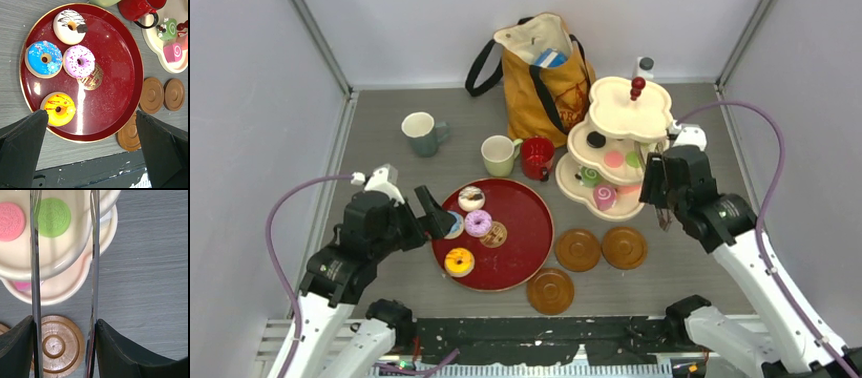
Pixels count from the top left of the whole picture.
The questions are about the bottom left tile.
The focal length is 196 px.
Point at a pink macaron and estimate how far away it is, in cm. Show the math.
Position in the image: (5, 221)
Endpoints: (5, 201), (5, 241)
Apparent size = 241 - 201 = 40 px
Real size ≈ 4.6 cm
Distance from the camera = focal length * real size / apparent size = 196 * 4.6 / 40 = 22.5 cm
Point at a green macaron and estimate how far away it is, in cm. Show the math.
Position in the image: (54, 217)
Endpoints: (54, 197), (54, 237)
Apparent size = 237 - 197 = 40 px
Real size ≈ 4.5 cm
Distance from the camera = focal length * real size / apparent size = 196 * 4.5 / 40 = 22.1 cm
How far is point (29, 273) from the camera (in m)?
0.207
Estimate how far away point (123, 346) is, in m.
0.089
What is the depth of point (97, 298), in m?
0.347
